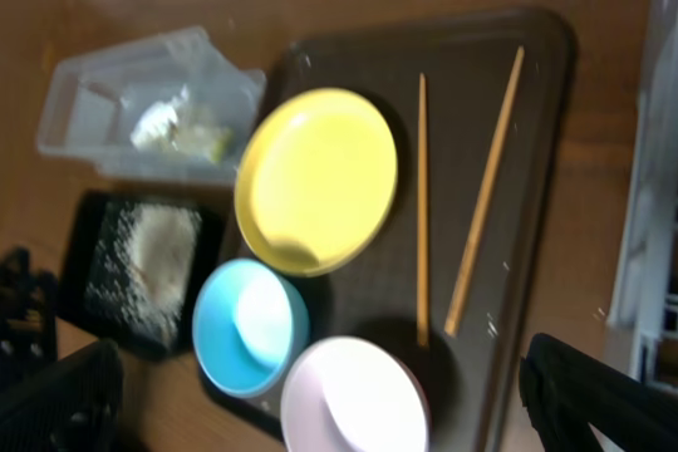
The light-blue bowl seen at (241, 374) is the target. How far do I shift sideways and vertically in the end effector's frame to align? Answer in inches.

2.9 in to the left, then 9.0 in down

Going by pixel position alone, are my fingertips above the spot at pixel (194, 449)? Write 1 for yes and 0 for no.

1

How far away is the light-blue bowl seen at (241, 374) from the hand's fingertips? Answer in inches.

About 13.0 in

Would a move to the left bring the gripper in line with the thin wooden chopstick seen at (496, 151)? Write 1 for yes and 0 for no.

0

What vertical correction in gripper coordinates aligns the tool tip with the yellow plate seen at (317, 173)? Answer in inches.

2.1 in down

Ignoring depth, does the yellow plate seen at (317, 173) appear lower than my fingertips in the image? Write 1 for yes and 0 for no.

0

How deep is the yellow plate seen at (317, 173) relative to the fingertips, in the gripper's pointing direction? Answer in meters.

About 0.325 m

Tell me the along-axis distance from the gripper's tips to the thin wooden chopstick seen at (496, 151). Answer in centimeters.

About 24.7 cm

